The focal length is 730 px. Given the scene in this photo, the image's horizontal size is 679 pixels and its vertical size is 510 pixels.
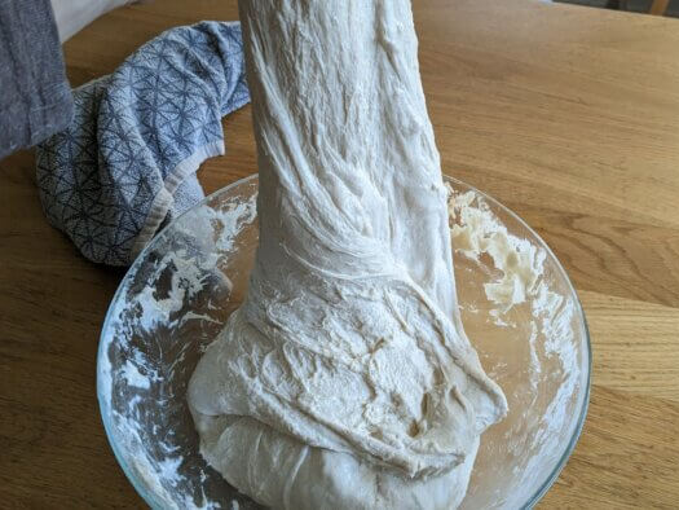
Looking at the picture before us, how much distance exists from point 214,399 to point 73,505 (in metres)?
0.13

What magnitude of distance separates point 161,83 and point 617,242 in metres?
0.42

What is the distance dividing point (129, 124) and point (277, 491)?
13.2 inches

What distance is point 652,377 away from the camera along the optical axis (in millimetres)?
520

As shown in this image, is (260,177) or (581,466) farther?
(581,466)

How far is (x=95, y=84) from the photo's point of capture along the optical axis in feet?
2.16

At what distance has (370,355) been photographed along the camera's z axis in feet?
1.36

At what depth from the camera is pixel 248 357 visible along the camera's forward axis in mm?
426

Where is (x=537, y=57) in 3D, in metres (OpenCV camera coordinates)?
(0.21, -0.20, 0.75)

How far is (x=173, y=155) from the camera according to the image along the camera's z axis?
0.61 metres

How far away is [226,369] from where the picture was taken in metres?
0.43

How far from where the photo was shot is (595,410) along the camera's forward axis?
505 mm

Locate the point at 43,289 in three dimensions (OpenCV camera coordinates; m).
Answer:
(-0.23, 0.03, 0.58)

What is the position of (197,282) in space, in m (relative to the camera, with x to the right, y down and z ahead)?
(-0.10, 0.02, 0.52)

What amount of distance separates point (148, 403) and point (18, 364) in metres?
0.14

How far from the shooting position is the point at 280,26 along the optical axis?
351 millimetres

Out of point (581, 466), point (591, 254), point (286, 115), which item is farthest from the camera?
point (591, 254)

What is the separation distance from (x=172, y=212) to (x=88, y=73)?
251 mm

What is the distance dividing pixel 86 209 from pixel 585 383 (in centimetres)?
40

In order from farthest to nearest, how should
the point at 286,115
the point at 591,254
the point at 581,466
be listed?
the point at 591,254
the point at 581,466
the point at 286,115

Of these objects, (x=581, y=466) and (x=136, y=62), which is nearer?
(x=581, y=466)

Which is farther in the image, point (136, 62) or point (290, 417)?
point (136, 62)

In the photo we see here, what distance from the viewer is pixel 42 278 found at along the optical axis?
58 cm
